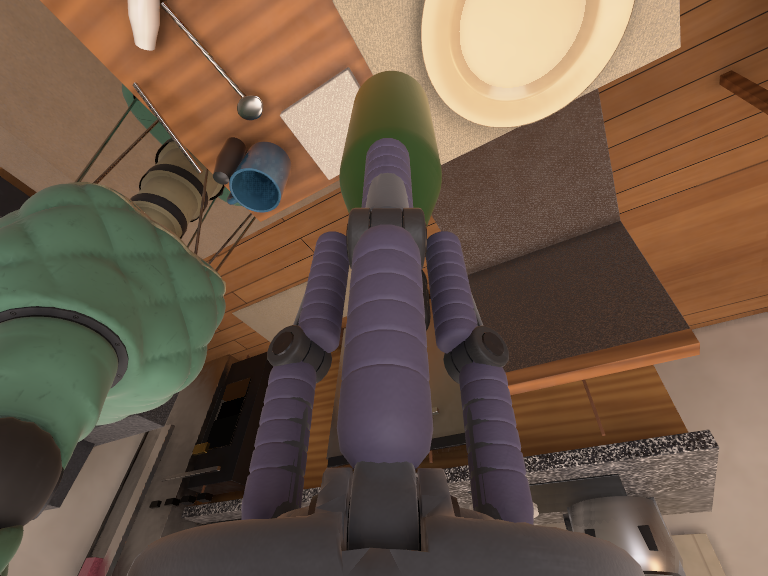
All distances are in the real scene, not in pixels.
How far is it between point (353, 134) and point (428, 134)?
1.30 inches

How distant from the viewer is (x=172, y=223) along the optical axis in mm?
831

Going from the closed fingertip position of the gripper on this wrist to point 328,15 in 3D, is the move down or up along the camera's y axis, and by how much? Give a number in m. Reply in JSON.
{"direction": "up", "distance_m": 0.346}

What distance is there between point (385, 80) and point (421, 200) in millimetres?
99

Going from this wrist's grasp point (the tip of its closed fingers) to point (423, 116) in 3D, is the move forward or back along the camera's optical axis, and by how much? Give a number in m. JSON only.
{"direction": "forward", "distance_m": 0.046}

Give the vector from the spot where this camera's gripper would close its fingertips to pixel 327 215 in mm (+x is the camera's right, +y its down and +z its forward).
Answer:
(-248, -299, 1511)

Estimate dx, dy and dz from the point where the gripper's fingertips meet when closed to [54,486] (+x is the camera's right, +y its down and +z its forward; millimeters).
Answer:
(-333, 217, 248)

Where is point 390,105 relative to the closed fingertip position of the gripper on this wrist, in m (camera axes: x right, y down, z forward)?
(0.002, -0.066, 0.040)

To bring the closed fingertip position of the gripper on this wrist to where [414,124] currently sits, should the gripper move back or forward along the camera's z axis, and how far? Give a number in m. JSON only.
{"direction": "forward", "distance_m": 0.030}

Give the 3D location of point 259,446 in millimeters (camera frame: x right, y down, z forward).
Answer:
(-31, 40, 95)

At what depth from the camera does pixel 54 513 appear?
1897 mm

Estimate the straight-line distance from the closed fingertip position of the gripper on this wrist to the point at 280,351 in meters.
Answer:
0.05

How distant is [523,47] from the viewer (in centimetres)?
51.2

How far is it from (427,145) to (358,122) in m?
0.04

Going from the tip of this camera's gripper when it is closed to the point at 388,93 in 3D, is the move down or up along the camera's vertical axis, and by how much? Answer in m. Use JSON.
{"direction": "up", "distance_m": 0.078}

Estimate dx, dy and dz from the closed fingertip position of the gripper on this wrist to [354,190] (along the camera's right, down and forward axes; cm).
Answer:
(-1.3, -2.0, 1.3)

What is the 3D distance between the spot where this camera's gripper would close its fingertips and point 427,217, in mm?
22

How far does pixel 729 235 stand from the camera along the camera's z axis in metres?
1.64

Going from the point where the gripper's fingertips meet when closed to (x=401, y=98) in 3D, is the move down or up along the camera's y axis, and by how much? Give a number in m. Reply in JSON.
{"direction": "up", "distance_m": 0.074}

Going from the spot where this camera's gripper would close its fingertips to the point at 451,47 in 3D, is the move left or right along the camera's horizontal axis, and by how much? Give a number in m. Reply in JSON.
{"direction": "right", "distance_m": 0.089}
